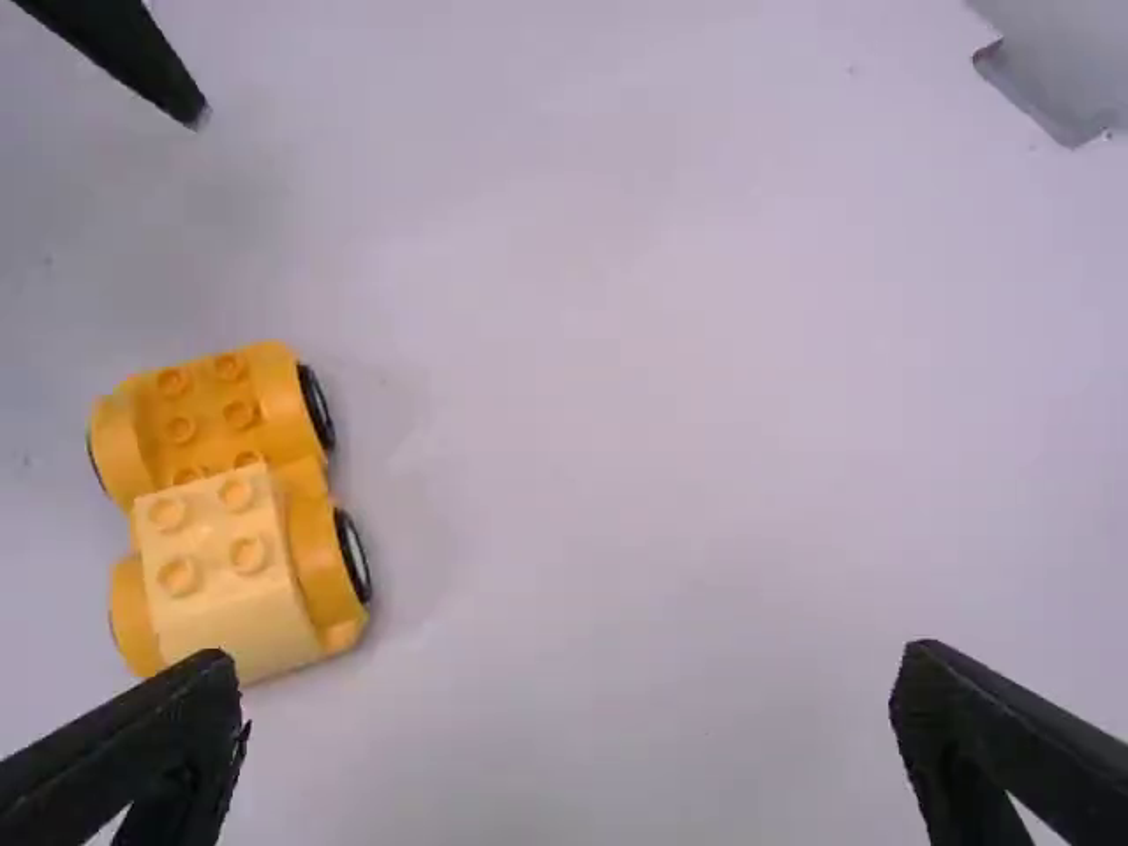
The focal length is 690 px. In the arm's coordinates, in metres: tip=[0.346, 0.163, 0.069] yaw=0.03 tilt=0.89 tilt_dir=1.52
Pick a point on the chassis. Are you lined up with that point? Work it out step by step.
Chassis: at (221, 415)
Going straight down, the gripper lands at: (537, 718)
Error right in the picture ≈ -0.092 m
Error up in the picture ≈ 0.079 m
Picture right, in the arm's axes = (cos(yaw), sin(yaw)) = (cos(0.03), sin(0.03)) = (1.000, 0.030)
Picture up, in the arm's axes = (-sin(yaw), cos(yaw)) = (-0.030, 1.000)
Move = error right × picture right + error up × picture up = -0.092 × (1.000, 0.030) + 0.079 × (-0.030, 1.000) = (-0.094, 0.076) m
Goal = tip + move = (0.346, 0.163) + (-0.094, 0.076) = (0.252, 0.239) m
Distance to move = √((-0.094)² + 0.076²) = 0.121 m
Lined up (within 0.02 m)? 0.121 ≥ 0.02, so no
